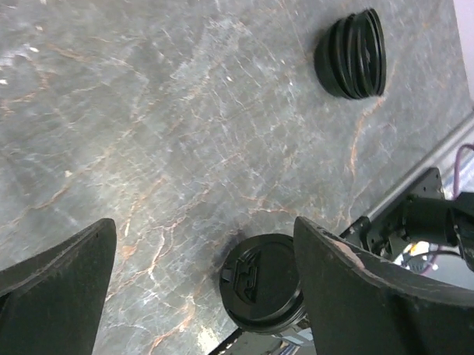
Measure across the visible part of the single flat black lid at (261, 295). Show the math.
Actual size ≈ 8.4 cm
Edge pixels: (250, 237), (269, 334)
Apparent size = √((269 − 250)² + (334 − 237)²) = 99 px
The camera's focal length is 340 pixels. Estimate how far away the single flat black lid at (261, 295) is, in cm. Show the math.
Distance from the camera = focal length × actual size / apparent size = 340 × 8.4 / 99 = 28.8 cm
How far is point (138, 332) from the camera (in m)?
0.285
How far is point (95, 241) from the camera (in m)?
0.120
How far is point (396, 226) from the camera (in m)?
0.460
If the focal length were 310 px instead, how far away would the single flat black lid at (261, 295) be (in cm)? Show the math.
Distance from the camera = focal length × actual size / apparent size = 310 × 8.4 / 99 = 26.3 cm
